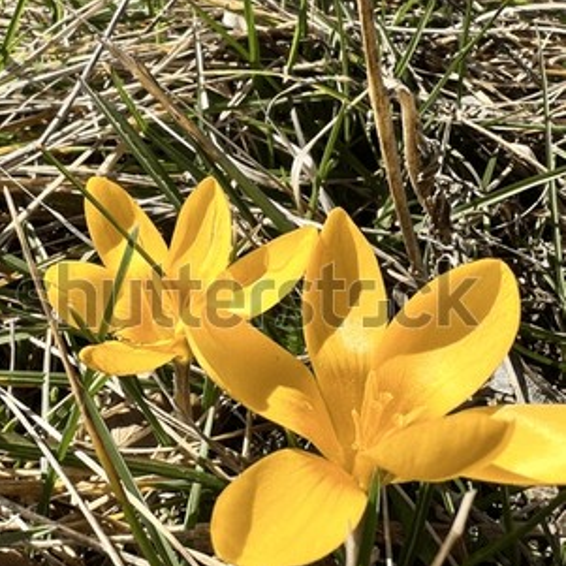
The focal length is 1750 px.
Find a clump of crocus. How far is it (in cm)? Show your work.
Position in the image: (166, 277)
Opposite edges: (51, 303), (314, 241)
Size in pixels = sqrt((314 - 51)**2 + (303 - 241)**2) = 270 px
True size ~ 4.5 cm
Distance = focal length * true size / size in pixels = 1750 * 4.5 / 270 = 29.2 cm
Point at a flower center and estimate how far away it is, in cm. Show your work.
Position in the image: (375, 425)
Opposite edges: (358, 480), (386, 392)
Size in pixels = sqrt((386 - 358)**2 + (480 - 392)**2) = 92 px
True size ~ 1.4 cm
Distance = focal length * true size / size in pixels = 1750 * 1.4 / 92 = 26.6 cm
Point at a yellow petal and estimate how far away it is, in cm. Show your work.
Position in the image: (343, 316)
Opposite edges: (343, 211), (343, 442)
Size in pixels = 442 - 211 = 231 px
True size ~ 3.7 cm
Distance = focal length * true size / size in pixels = 1750 * 3.7 / 231 = 28.0 cm
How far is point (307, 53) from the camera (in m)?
0.388
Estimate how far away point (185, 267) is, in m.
0.299
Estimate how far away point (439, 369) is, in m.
0.269
